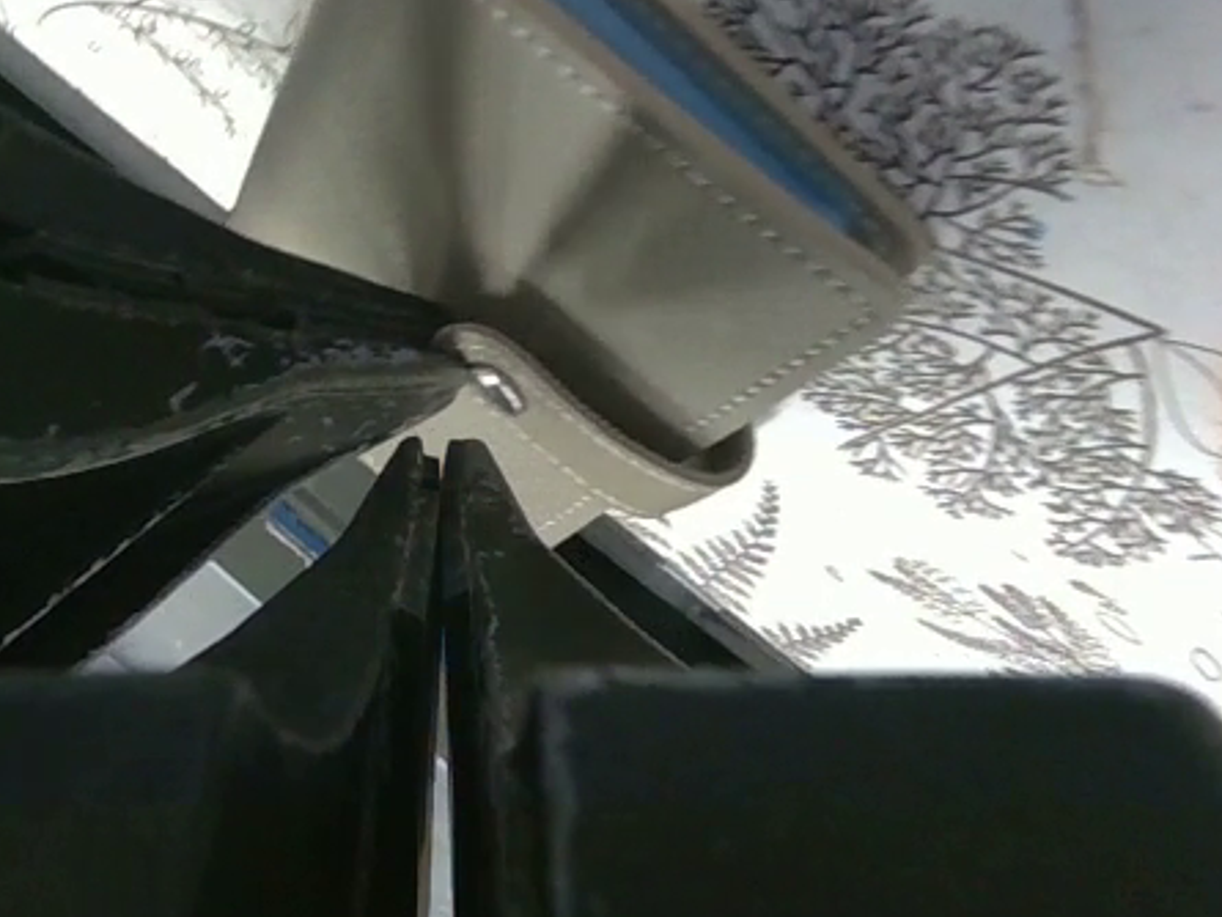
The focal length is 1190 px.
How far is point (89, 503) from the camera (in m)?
0.128
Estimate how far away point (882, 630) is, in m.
0.181
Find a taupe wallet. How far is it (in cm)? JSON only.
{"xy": [531, 155], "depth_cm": 13.6}
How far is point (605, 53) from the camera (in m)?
0.124
